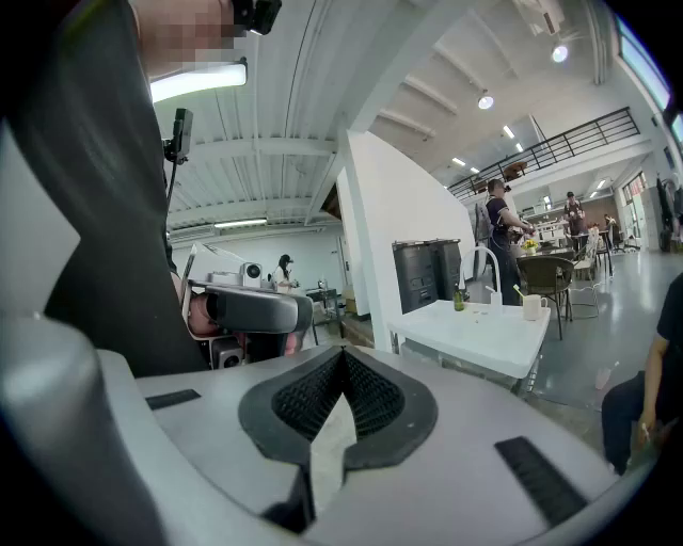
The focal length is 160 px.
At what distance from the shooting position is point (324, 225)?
14.672 ft

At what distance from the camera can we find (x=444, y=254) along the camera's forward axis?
210.7cm

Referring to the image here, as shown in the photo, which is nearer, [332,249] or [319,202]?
[319,202]

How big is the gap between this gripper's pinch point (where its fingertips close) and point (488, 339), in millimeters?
702

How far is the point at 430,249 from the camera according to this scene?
7.223 feet

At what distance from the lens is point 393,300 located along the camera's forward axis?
1.484m

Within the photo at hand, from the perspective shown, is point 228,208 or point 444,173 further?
point 444,173

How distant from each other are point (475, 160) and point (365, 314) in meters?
6.604

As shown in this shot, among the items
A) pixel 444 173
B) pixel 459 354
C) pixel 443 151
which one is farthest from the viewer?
pixel 444 173

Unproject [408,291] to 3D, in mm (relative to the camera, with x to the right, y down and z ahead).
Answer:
(738, 261, 1768)

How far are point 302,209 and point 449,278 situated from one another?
3.508 m

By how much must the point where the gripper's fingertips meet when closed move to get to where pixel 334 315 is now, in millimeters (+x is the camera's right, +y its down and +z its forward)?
(-157, 778, 2727)

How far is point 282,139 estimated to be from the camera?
1.608m

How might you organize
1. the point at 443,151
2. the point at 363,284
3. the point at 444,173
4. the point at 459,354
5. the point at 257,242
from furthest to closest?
the point at 444,173 → the point at 443,151 → the point at 257,242 → the point at 363,284 → the point at 459,354

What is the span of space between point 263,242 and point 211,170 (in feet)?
7.819

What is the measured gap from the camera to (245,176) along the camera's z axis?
2197 millimetres

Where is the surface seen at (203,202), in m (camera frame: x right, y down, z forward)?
(-2.751, -1.312, 2.443)

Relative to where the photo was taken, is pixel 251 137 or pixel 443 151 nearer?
pixel 251 137

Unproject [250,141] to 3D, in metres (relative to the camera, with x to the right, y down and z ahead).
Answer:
(-1.116, -1.527, 1.471)

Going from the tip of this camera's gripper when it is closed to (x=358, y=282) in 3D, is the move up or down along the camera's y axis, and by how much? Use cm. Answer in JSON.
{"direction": "down", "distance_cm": 14.4}

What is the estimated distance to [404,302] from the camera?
5.926ft

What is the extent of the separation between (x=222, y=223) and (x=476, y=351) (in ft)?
13.971

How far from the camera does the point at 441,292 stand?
2206 millimetres

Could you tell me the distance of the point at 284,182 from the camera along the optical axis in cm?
265.5

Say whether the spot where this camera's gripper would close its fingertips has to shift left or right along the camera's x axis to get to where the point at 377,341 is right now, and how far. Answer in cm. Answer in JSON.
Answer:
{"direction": "right", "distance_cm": 35.5}

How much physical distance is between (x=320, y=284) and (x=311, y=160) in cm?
223.2

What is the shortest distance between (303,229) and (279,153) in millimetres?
2637
